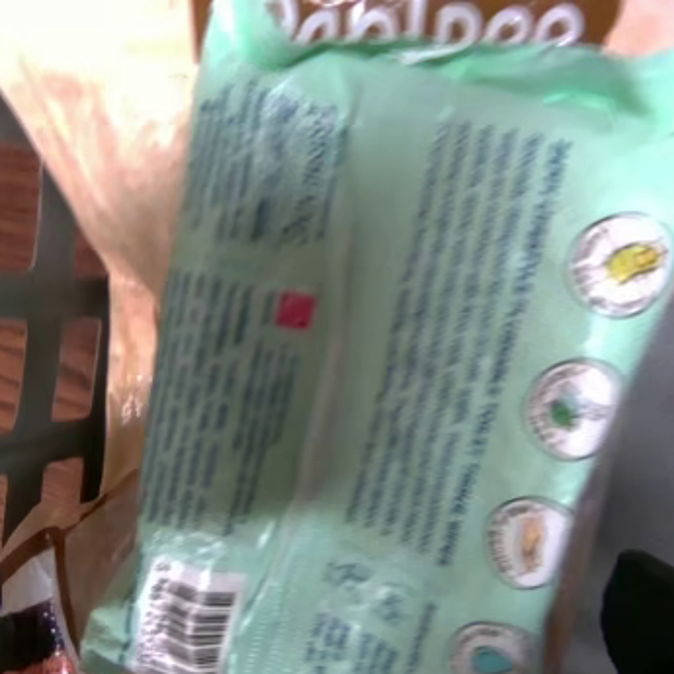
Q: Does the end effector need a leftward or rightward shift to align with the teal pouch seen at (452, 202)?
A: Right.
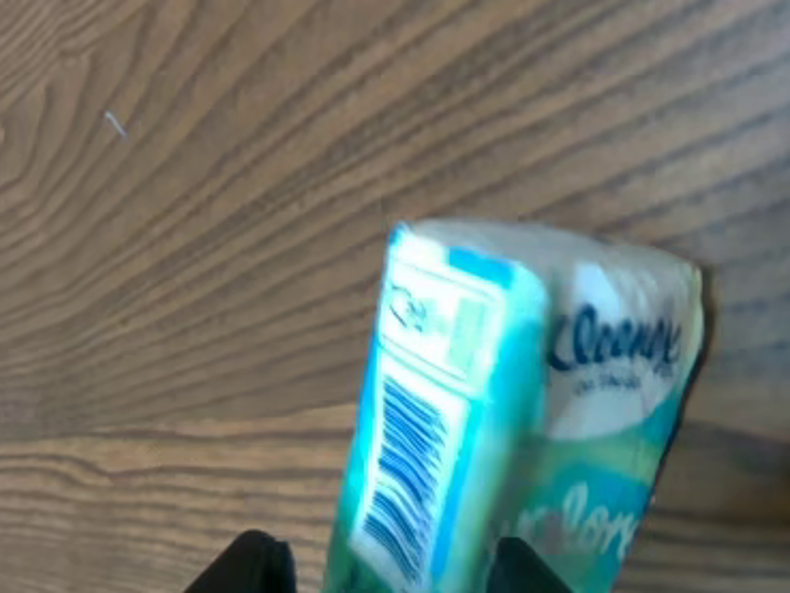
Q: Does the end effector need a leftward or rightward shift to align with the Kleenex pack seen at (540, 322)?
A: Right.
